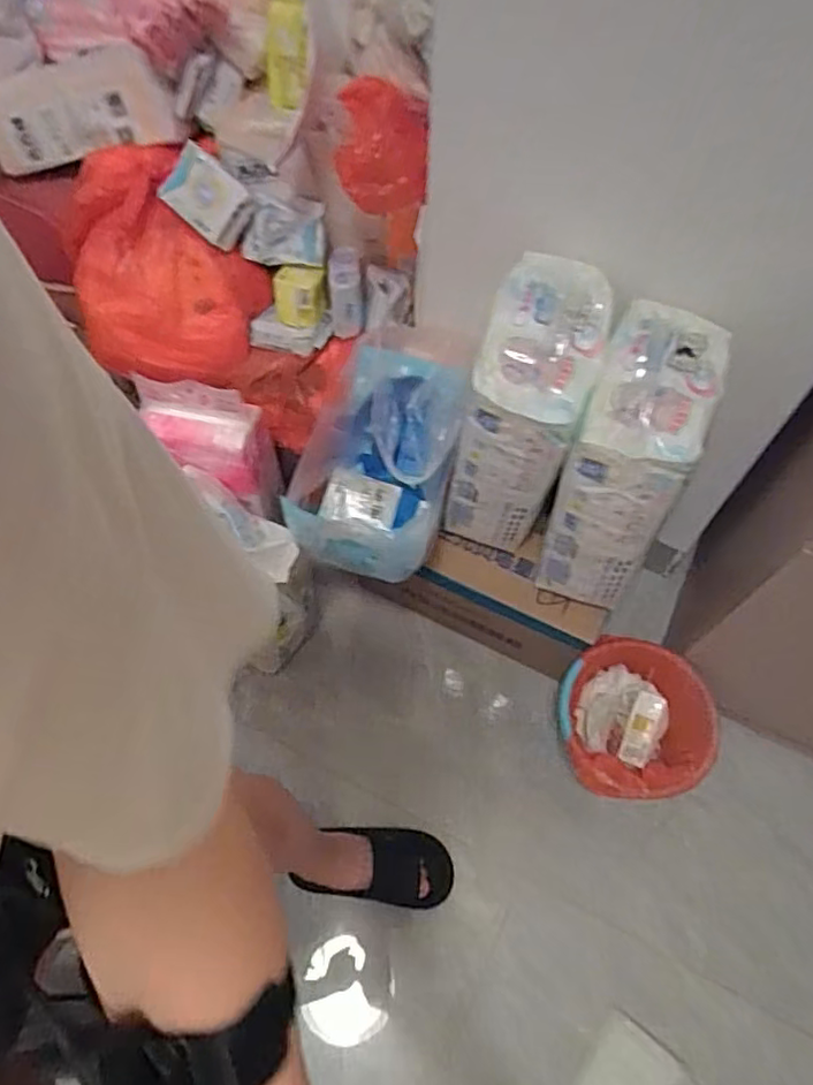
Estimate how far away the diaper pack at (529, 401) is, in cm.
95.2
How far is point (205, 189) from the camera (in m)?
0.966
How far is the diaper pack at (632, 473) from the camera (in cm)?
91.4
